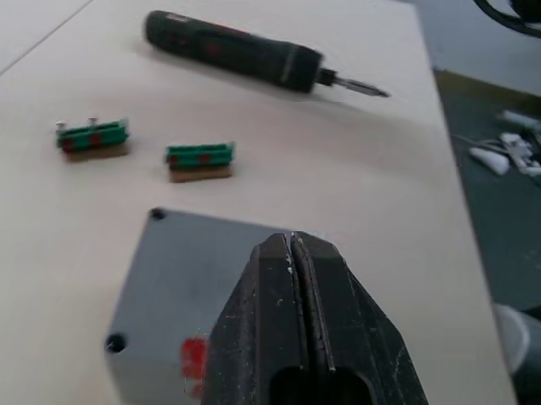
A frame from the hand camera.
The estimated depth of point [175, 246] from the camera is 16.0cm.
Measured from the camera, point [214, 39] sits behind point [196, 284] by 19.2cm.
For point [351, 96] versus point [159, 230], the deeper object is point [351, 96].
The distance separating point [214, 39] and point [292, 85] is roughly 7.7cm.
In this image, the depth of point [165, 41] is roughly 35.0cm.
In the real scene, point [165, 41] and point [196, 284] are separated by 27.2cm, point to point.
